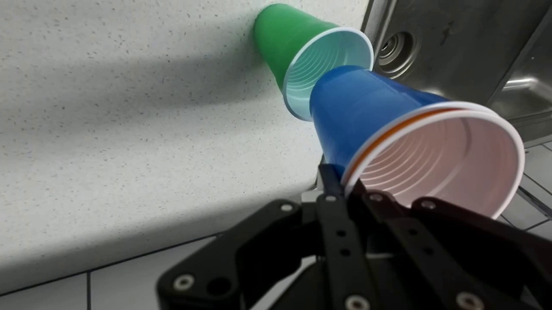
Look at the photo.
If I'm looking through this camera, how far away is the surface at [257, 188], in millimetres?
Roughly 548 mm from the viewpoint.
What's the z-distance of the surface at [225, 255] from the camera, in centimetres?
Looks like 9.6 cm.
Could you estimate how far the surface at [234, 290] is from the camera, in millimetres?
87 mm or so.
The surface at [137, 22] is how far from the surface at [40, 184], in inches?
Somewhere around 9.3 in.
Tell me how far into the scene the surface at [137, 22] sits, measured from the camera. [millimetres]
Roughly 297 mm.
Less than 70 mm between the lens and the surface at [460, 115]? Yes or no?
No
